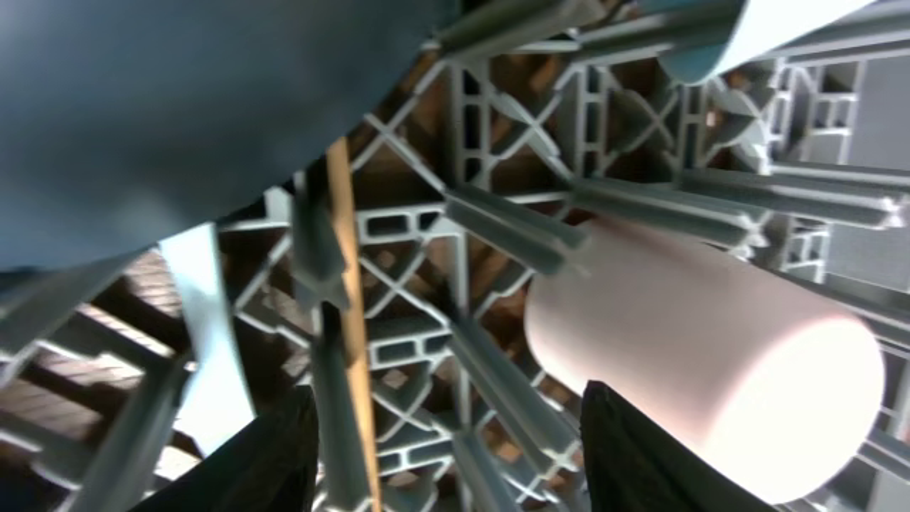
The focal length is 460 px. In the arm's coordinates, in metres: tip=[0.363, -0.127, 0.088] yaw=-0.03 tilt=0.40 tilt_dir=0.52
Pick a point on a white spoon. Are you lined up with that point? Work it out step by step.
White spoon: pixel (199, 327)
Going straight down, the gripper lands at: (379, 306)
Offset right in the picture ≈ -0.057 m
Offset up in the picture ≈ 0.003 m
Picture right, in the arm's axes = (cos(yaw), sin(yaw)) = (cos(-0.03), sin(-0.03)) = (1.000, -0.030)
Picture up, in the arm's axes = (-sin(yaw), cos(yaw)) = (0.030, 1.000)
Move = offset right × picture right + offset up × picture up = -0.057 × (1.000, -0.030) + 0.003 × (0.030, 1.000) = (-0.057, 0.005) m
New position = tip + move = (0.363, -0.127) + (-0.057, 0.005) = (0.306, -0.122) m
Length of the move = √((-0.057)² + 0.005²) = 0.057 m
Lined up (within 0.02 m)? 0.057 ≥ 0.02, so no
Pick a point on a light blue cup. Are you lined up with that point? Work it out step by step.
Light blue cup: pixel (741, 29)
Going straight down, the gripper lands at: (379, 306)
Offset right in the picture ≈ 0.059 m
Offset up in the picture ≈ 0.079 m
Picture right, in the arm's axes = (cos(yaw), sin(yaw)) = (cos(-0.03), sin(-0.03)) = (1.000, -0.030)
Picture up, in the arm's axes = (-sin(yaw), cos(yaw)) = (0.030, 1.000)
Move = offset right × picture right + offset up × picture up = 0.059 × (1.000, -0.030) + 0.079 × (0.030, 1.000) = (0.061, 0.077) m
New position = tip + move = (0.363, -0.127) + (0.061, 0.077) = (0.424, -0.050) m
Length of the move = √(0.061² + 0.077²) = 0.098 m
Lined up (within 0.02 m)? 0.098 ≥ 0.02, so no
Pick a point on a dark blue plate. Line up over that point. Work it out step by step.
Dark blue plate: pixel (171, 115)
Going straight down, the gripper lands at: (379, 306)
Offset right in the picture ≈ -0.043 m
Offset up in the picture ≈ 0.060 m
Picture right, in the arm's axes = (cos(yaw), sin(yaw)) = (cos(-0.03), sin(-0.03)) = (1.000, -0.030)
Picture up, in the arm's axes = (-sin(yaw), cos(yaw)) = (0.030, 1.000)
Move = offset right × picture right + offset up × picture up = -0.043 × (1.000, -0.030) + 0.060 × (0.030, 1.000) = (-0.041, 0.061) m
New position = tip + move = (0.363, -0.127) + (-0.041, 0.061) = (0.322, -0.066) m
Length of the move = √((-0.041)² + 0.061²) = 0.073 m
Lined up to begin with (within 0.02 m)? 0.073 ≥ 0.02, so no
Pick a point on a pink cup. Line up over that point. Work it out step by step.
Pink cup: pixel (697, 343)
Going straight down, the gripper lands at: (379, 306)
Offset right in the picture ≈ 0.069 m
Offset up in the picture ≈ 0.006 m (measured in the arm's xy plane; from this camera angle, the point appears below the landing spot)
Picture right, in the arm's axes = (cos(yaw), sin(yaw)) = (cos(-0.03), sin(-0.03)) = (1.000, -0.030)
Picture up, in the arm's axes = (-sin(yaw), cos(yaw)) = (0.030, 1.000)
Move = offset right × picture right + offset up × picture up = 0.069 × (1.000, -0.030) + 0.006 × (0.030, 1.000) = (0.069, 0.004) m
New position = tip + move = (0.363, -0.127) + (0.069, 0.004) = (0.432, -0.123) m
Length of the move = √(0.069² + 0.004²) = 0.069 m
Lined up to begin with (within 0.02 m)? 0.069 ≥ 0.02, so no
